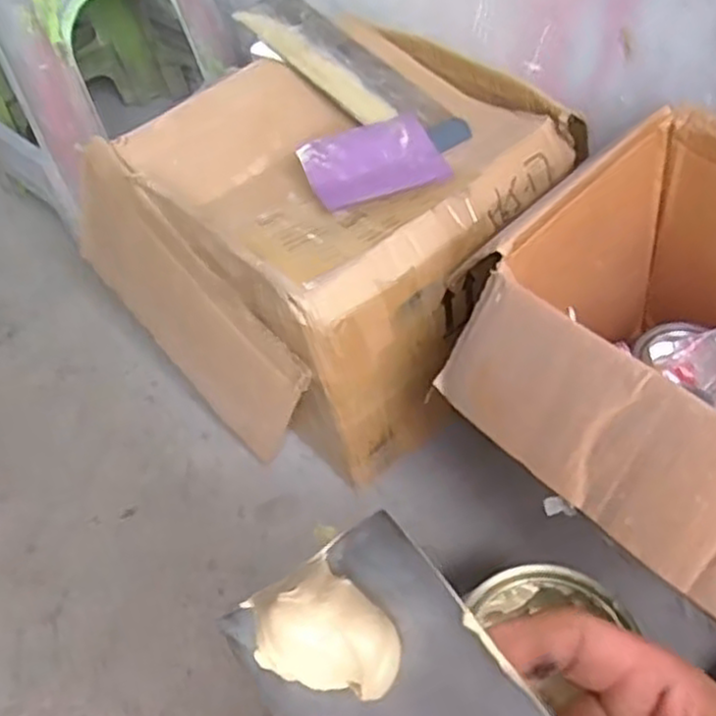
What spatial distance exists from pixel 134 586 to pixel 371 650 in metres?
0.729

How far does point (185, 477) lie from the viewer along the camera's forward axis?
1001 millimetres

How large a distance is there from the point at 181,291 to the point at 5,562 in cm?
39.1

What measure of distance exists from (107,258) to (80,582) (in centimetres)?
40.7

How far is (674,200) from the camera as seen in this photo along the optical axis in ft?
2.691

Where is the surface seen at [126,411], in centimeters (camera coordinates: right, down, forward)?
(-32.7, 7.5, 109.0)

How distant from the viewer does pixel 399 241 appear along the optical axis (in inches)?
29.55

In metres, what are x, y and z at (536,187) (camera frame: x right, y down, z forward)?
(0.192, -0.184, 0.827)

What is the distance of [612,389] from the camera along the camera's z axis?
1.923 feet

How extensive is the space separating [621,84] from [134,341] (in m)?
0.770

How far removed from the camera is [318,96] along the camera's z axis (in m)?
0.951

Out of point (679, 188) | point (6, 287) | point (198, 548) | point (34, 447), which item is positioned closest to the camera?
point (679, 188)

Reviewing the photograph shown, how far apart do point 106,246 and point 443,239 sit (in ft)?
1.528

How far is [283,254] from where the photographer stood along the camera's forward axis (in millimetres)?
760

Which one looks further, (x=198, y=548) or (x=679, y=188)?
(x=198, y=548)

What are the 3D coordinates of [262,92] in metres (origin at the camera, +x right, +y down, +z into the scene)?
(-0.118, -0.330, 0.966)

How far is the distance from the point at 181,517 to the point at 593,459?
55.5cm

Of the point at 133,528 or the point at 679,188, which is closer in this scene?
the point at 679,188

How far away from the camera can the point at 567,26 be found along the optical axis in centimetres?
87.0

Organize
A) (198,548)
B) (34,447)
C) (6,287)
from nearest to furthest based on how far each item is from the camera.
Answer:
1. (198,548)
2. (34,447)
3. (6,287)

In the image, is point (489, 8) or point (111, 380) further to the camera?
point (111, 380)

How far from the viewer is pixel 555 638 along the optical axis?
0.256m

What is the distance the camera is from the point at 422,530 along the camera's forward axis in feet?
2.997
